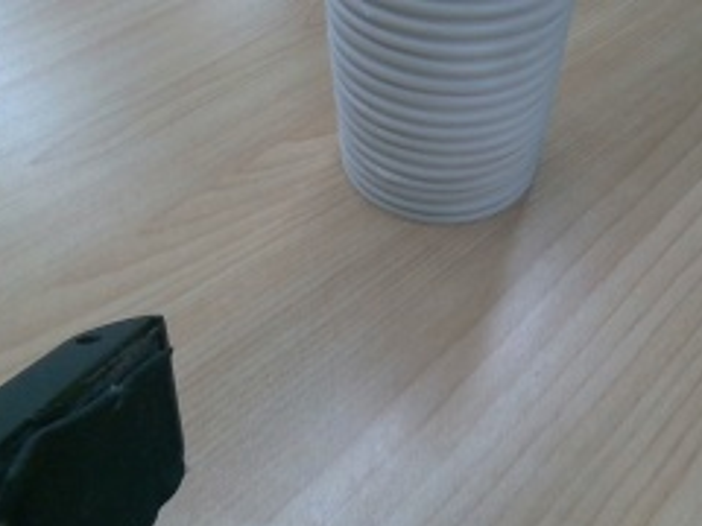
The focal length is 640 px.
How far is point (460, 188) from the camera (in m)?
0.203
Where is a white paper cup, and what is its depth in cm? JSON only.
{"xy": [446, 65], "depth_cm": 16.6}
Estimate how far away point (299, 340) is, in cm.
19.0
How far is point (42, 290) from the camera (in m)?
0.195
